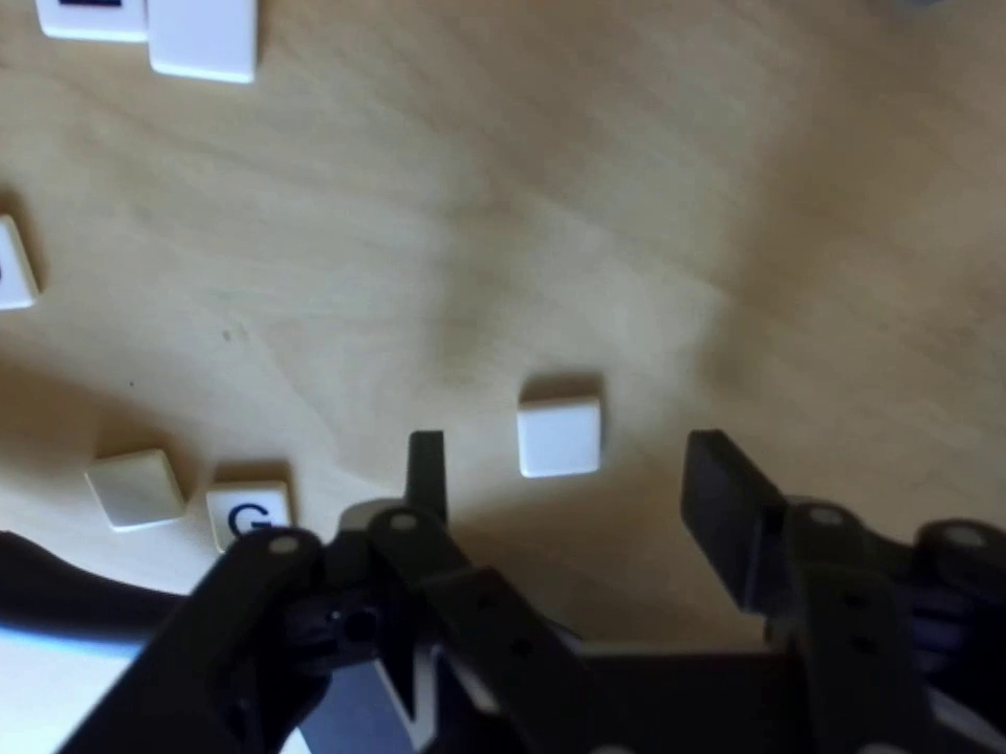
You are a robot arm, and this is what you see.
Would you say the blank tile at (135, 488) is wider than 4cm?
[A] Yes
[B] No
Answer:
B
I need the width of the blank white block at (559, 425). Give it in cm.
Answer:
1.9cm.
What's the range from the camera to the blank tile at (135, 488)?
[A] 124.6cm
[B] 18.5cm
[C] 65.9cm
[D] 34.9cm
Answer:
B
